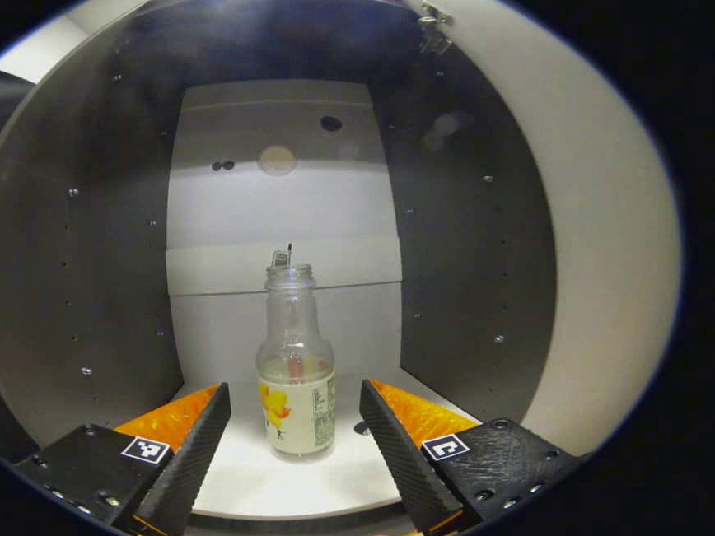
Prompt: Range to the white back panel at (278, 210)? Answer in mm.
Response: I'd estimate 381mm.

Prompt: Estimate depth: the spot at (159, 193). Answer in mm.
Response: Around 287mm.

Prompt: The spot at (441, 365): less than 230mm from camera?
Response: No

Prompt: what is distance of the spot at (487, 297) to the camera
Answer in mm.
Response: Approximately 270mm.

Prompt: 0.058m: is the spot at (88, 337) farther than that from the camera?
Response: Yes

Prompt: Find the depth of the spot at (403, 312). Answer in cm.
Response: I'd estimate 44.1cm.

